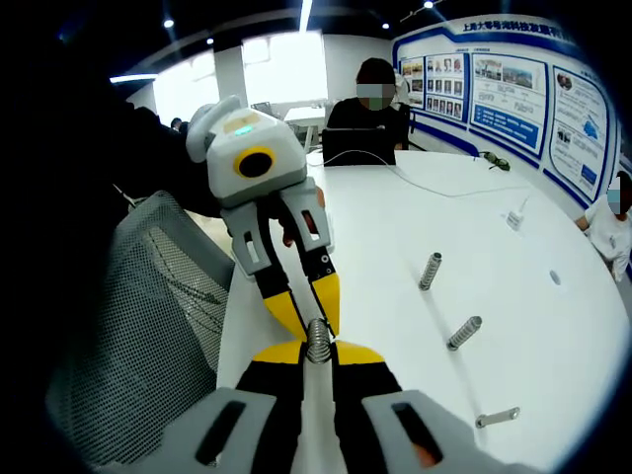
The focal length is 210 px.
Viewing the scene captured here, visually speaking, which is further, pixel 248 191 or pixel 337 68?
pixel 337 68

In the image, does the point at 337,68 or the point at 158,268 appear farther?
the point at 337,68

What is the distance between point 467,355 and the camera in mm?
165

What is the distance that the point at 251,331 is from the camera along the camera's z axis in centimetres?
21.9

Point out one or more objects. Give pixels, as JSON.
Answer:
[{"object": "bare pin", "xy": [497, 418]}]

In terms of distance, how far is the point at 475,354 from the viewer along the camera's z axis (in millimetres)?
164

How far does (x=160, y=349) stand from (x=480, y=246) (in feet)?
1.647

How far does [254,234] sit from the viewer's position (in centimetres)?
15.9

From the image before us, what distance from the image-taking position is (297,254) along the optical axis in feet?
1.030

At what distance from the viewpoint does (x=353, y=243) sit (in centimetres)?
32.5

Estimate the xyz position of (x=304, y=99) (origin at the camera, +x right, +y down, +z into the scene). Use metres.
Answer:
(-0.313, -3.116, 3.669)

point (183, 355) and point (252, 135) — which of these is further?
point (183, 355)

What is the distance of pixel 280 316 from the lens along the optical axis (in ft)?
0.478

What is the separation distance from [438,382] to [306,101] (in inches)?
189.29

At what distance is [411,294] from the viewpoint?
0.794ft

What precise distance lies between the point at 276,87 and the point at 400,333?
15.709ft

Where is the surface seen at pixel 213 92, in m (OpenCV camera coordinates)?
(-2.295, -3.313, 3.184)

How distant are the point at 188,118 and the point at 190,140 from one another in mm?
5177
